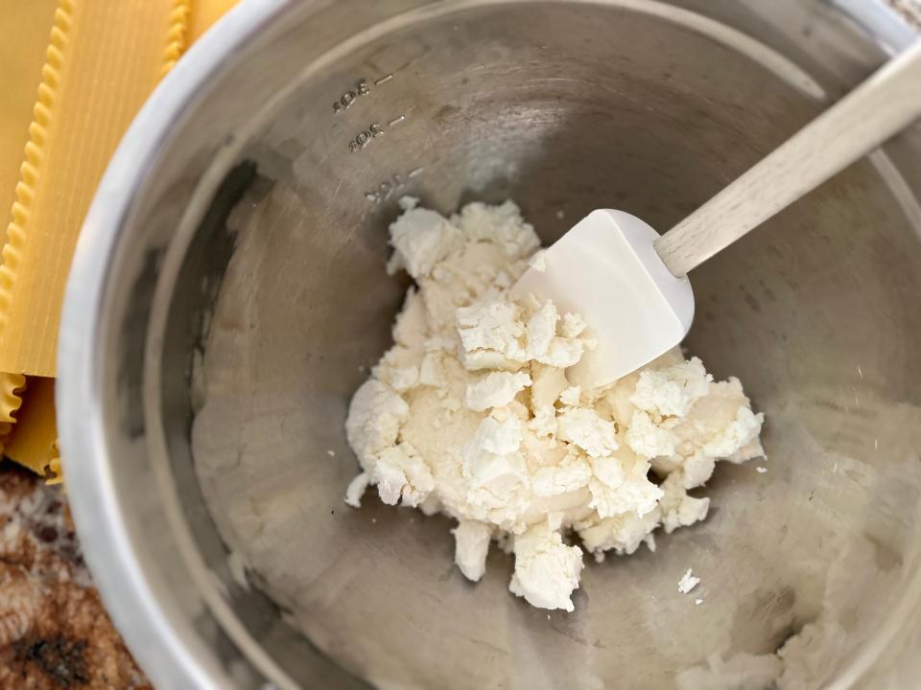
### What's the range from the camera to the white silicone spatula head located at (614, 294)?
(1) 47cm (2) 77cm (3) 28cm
1

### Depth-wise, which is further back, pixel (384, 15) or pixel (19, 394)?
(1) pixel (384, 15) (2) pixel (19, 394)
2

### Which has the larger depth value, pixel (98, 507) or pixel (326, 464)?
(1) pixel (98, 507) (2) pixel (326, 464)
2

